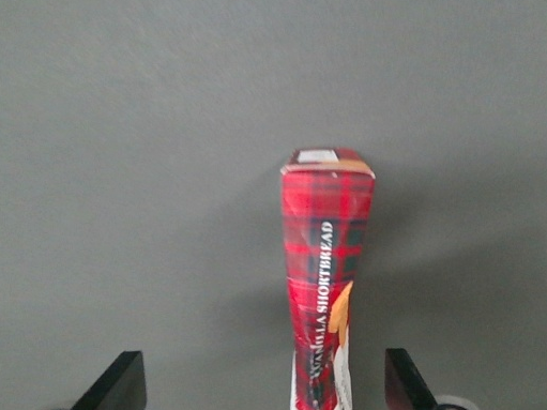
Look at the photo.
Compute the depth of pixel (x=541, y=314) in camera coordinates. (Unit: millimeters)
292 mm.
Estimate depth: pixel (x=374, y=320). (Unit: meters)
0.300 m.
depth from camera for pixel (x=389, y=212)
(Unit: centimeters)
28.4 cm.
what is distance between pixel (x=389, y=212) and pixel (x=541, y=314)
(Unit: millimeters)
139 mm.
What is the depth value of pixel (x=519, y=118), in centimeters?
26.7 cm.
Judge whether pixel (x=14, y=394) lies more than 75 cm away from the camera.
No.
